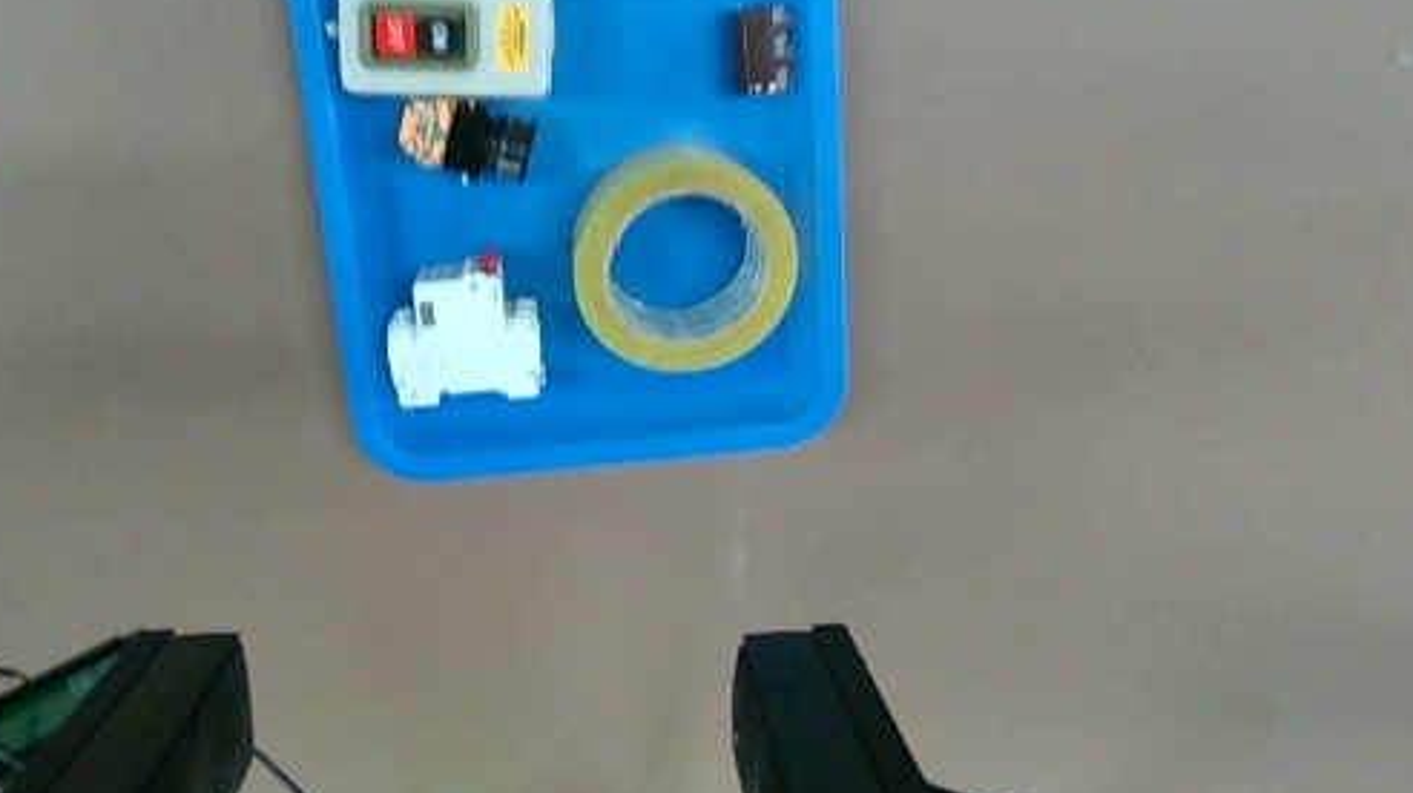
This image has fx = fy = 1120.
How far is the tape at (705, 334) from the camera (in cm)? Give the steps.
True span ≈ 11.6 cm
Opposite edges: (686, 147), (686, 372)
Apparent span = 372 − 147 = 225 px
Distance = focal length × true span / apparent span = 1120 × 11.6 / 225 = 57.7 cm
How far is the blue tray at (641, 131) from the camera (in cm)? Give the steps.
True span ≈ 26.5 cm
Opposite edges: (313, 163), (839, 112)
Apparent span = √((839 − 313)² + (163 − 112)²) = 528 px
Distance = focal length × true span / apparent span = 1120 × 26.5 / 528 = 56.2 cm
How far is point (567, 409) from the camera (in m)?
0.622
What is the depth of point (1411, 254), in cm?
61.4
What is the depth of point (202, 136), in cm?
58.3
